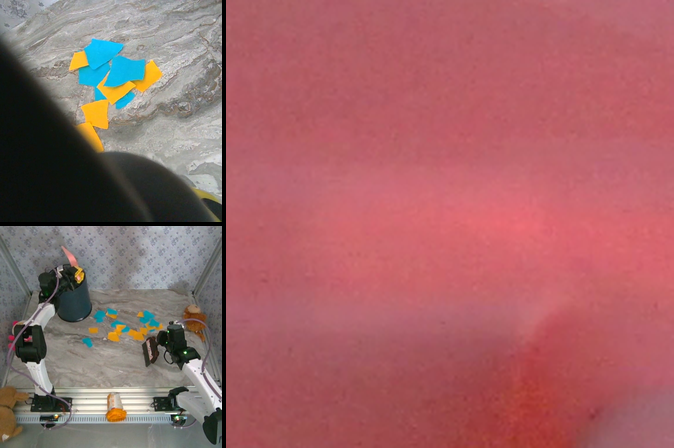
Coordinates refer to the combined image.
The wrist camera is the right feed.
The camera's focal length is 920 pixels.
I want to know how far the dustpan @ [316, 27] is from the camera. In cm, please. 7.2 centimeters
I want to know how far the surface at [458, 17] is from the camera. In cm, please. 7.3 centimeters
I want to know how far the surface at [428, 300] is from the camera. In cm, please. 5.5 centimeters
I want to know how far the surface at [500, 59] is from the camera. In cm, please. 7.4 centimeters
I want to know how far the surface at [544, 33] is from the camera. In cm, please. 7.4 centimeters
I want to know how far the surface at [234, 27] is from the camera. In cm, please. 7.1 centimeters
